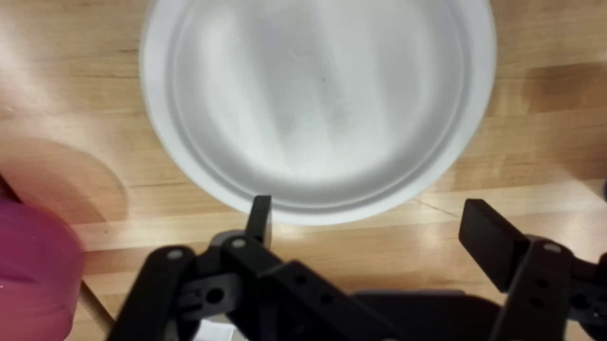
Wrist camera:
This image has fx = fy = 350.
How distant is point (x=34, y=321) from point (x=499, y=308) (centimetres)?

roughly 30.3 cm

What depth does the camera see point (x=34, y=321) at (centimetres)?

roughly 25.2 cm

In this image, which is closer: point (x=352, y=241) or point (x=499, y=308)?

point (x=499, y=308)

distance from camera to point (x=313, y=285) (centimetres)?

roughly 8.7 cm

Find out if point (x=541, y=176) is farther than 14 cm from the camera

yes

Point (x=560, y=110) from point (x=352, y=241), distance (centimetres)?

roughly 14.7 cm

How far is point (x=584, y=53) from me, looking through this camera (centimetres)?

roughly 17.1 cm

